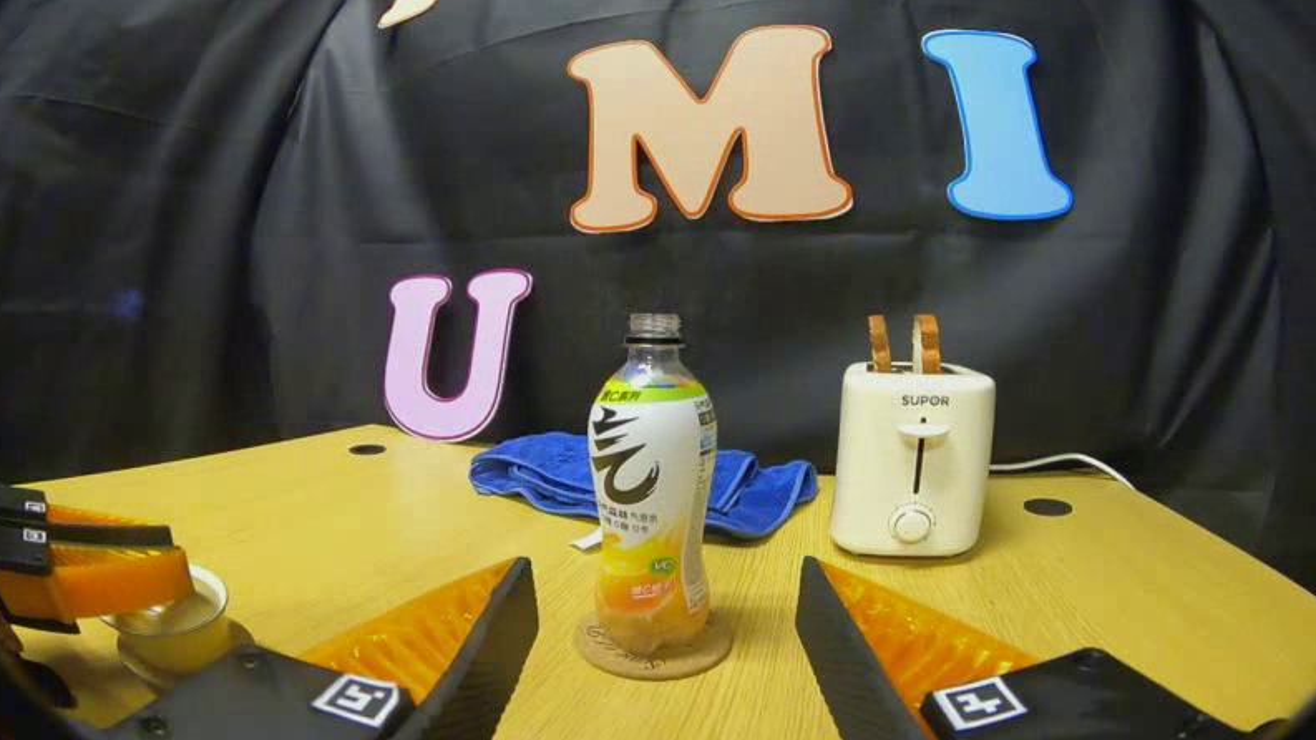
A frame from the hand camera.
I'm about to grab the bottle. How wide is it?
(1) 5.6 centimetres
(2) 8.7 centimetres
(1)
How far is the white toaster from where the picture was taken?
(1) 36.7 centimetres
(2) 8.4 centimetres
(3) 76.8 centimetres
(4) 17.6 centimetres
(1)
